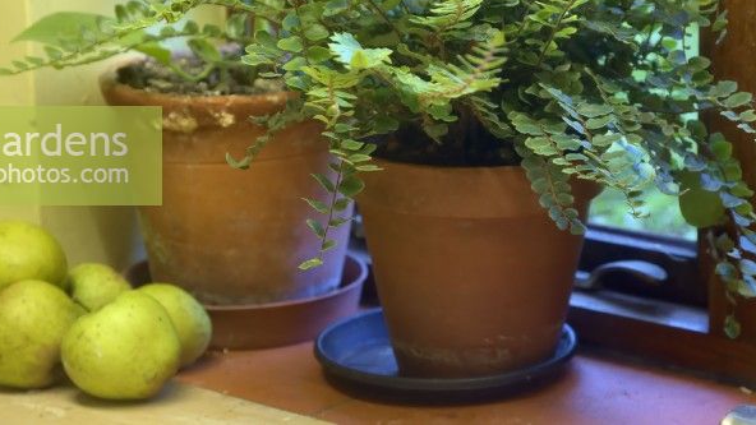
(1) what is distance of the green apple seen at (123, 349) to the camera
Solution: 3.9 ft.
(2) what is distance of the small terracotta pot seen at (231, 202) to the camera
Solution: 4.3 ft.
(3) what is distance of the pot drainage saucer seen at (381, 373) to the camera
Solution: 4.1 ft.
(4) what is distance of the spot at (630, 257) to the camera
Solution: 4.4 ft.
